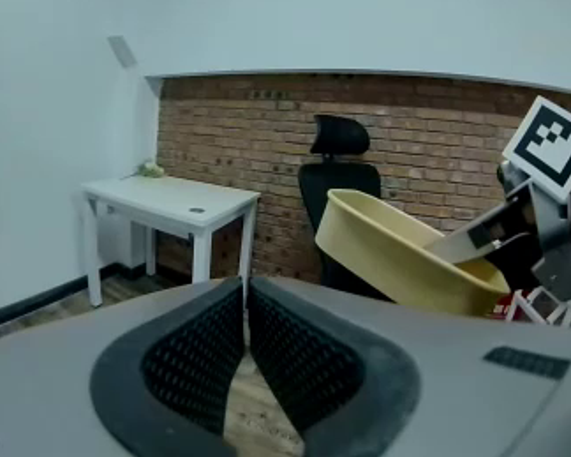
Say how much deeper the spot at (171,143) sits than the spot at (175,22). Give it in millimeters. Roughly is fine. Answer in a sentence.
The spot at (171,143) is 402 millimetres farther back.
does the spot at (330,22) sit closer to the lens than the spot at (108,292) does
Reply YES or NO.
YES
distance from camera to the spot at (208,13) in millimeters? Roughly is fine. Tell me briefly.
Looks like 1097 millimetres.
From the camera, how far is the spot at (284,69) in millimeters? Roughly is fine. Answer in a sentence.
I'd estimate 1128 millimetres.
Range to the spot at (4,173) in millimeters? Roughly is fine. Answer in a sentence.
It's roughly 814 millimetres from the lens.
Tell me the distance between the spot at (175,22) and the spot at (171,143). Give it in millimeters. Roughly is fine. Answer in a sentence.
It's about 781 millimetres.
